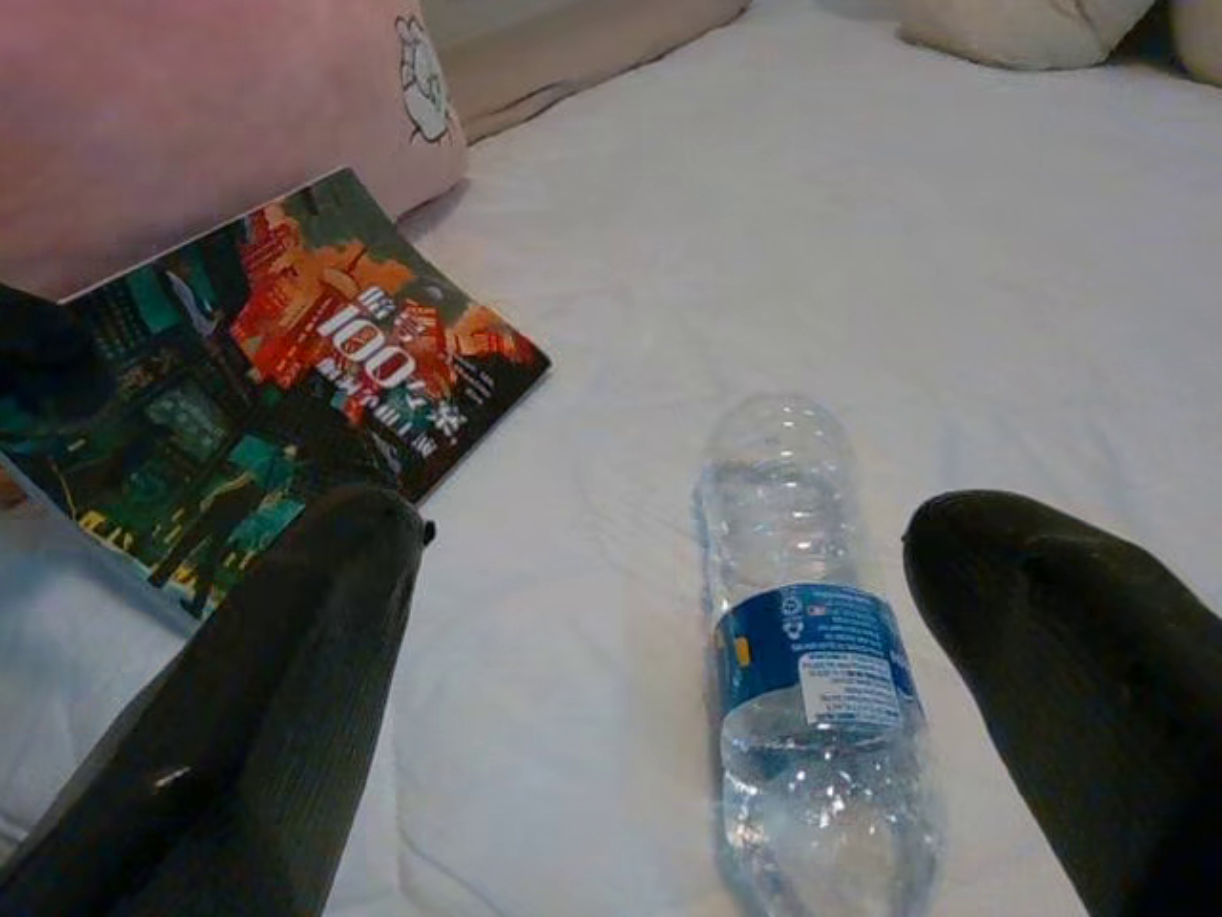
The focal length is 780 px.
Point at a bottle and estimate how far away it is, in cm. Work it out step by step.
Location: (829, 801)
Edges: (714, 665), (902, 651)
Apparent size = sqrt((902 - 714)^2 + (665 - 651)^2) = 189 px
True size: about 5.6 cm
Distance = focal length * true size / apparent size = 780 * 5.6 / 189 = 23.1 cm
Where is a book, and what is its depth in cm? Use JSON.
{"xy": [291, 354], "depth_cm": 34.6}
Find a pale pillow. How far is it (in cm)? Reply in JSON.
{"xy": [1007, 33], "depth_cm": 88.3}
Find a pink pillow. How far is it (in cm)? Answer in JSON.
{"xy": [159, 115], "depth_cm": 31.6}
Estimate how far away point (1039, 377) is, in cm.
42.1
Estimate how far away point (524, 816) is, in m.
0.237
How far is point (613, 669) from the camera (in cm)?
26.9
